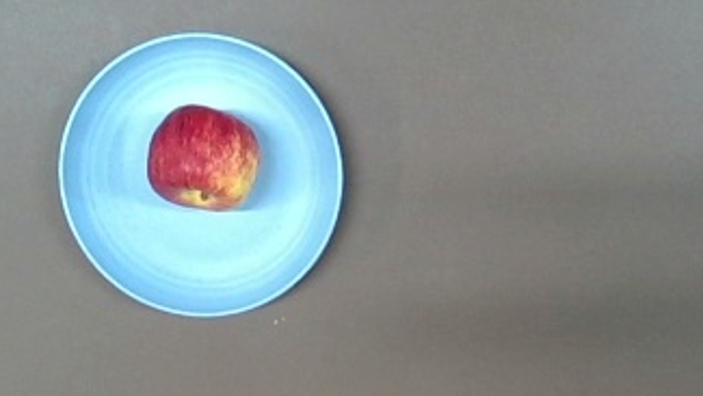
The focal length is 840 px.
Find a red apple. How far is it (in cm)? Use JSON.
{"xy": [206, 156], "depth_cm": 52.6}
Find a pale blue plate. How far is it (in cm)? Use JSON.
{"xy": [165, 265], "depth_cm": 61.1}
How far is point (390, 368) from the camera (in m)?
0.64
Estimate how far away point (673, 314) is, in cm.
62.9
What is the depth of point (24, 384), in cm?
64.1
